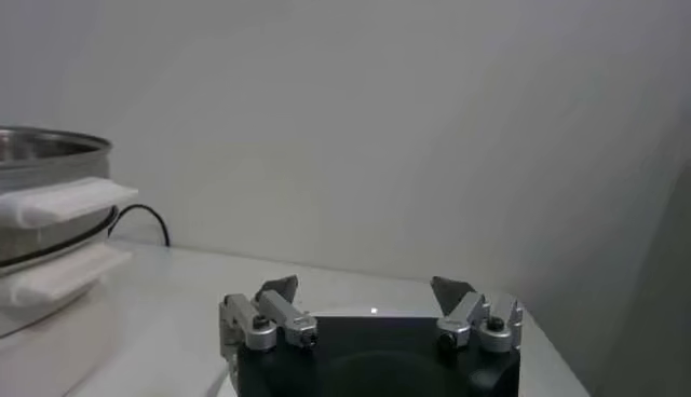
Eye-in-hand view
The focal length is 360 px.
Measured from the camera, the spot at (x=138, y=74) is 61 cm away.
Seen from the camera, the spot at (x=654, y=121) lies at a depth of 48 cm.
Between the spot at (x=179, y=59) and the spot at (x=87, y=312), the one more in the foreground is the spot at (x=87, y=312).
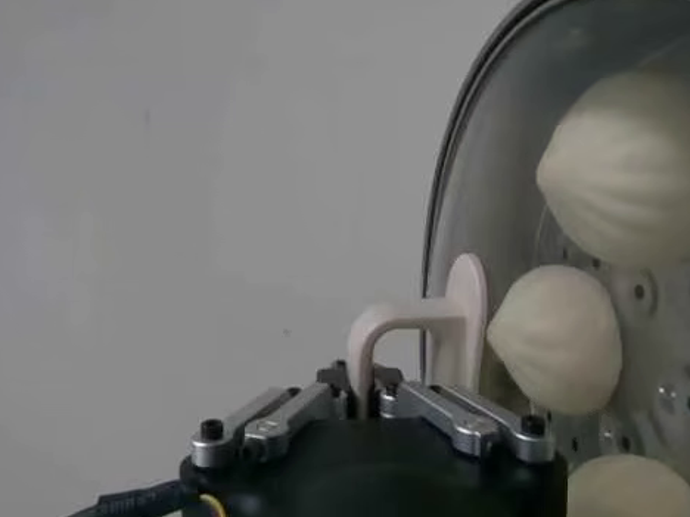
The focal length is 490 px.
Measured from the camera, the spot at (x=5, y=338) is 50 cm away.
Seen from the camera, the spot at (x=102, y=485) lies at a depth of 54 cm.
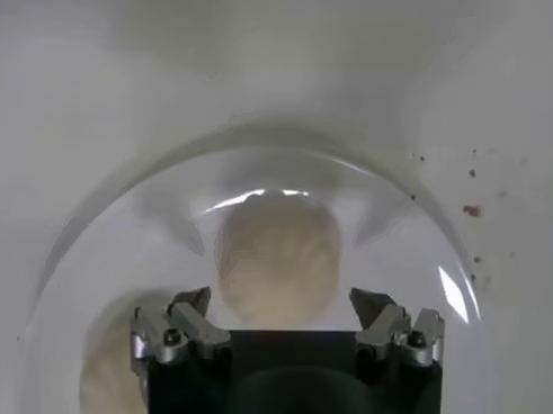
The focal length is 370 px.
Measured from the camera, the baozi at (x=277, y=259) is 26 cm away.
Seen from the camera, the spot at (x=108, y=162) lies at a depth of 25 cm.
